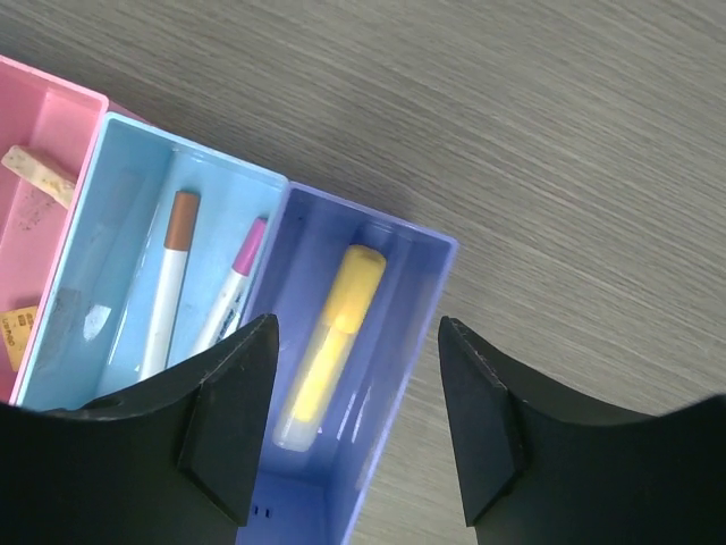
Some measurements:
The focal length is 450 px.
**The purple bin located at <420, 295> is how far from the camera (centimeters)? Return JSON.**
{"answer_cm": 20}

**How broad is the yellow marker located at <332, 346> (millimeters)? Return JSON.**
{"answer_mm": 22}

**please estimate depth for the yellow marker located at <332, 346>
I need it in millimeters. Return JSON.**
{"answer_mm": 237}

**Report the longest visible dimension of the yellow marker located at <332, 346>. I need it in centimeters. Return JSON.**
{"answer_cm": 12}

